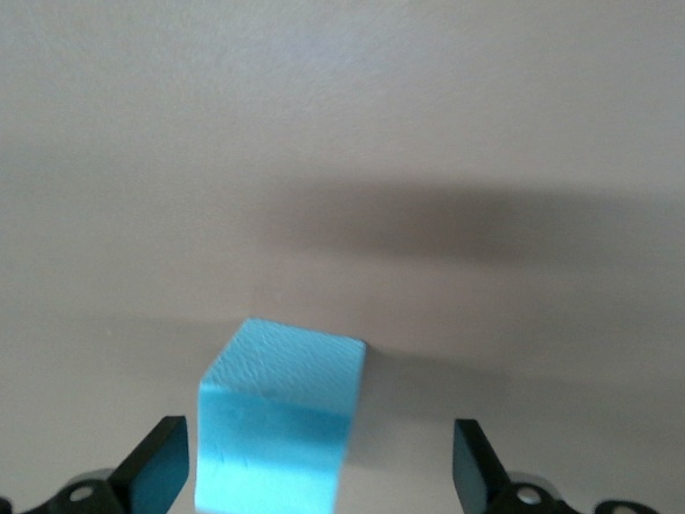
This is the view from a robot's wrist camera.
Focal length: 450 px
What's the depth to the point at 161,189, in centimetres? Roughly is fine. About 22 centimetres.
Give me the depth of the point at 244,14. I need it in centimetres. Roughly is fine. Around 19 centimetres.
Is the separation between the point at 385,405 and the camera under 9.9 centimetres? no
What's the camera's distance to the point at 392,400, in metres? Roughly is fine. It's 0.24 metres away.
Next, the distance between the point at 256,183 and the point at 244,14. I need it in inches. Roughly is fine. Around 3 inches, point to point.
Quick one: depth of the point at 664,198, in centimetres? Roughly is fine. That's 19 centimetres.
